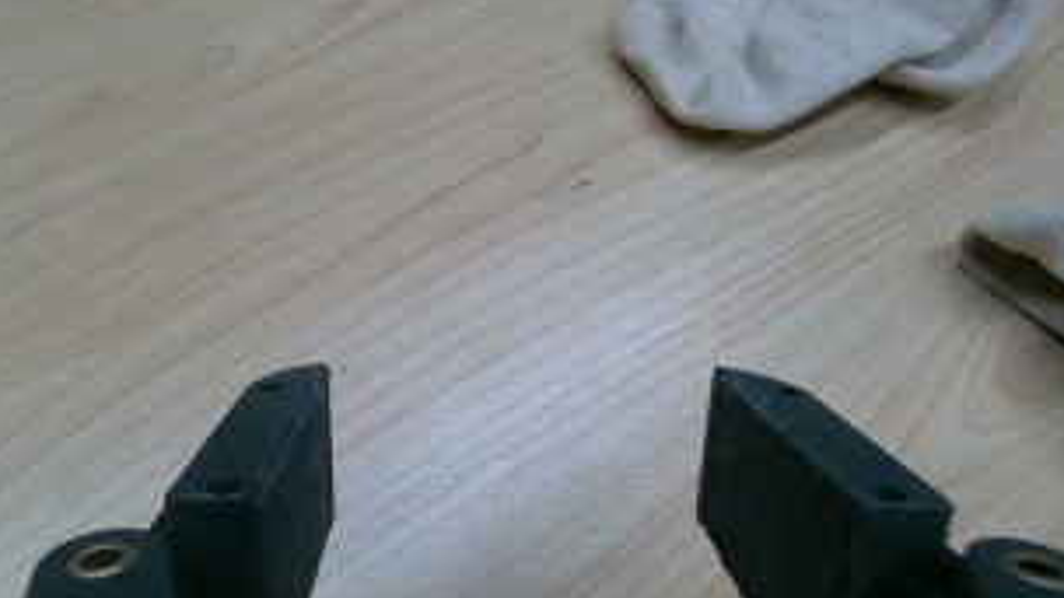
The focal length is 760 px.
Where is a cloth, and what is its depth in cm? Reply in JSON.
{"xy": [750, 40], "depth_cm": 22.7}
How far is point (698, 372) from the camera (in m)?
0.17
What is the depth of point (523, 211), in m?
0.20
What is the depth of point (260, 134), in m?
0.22
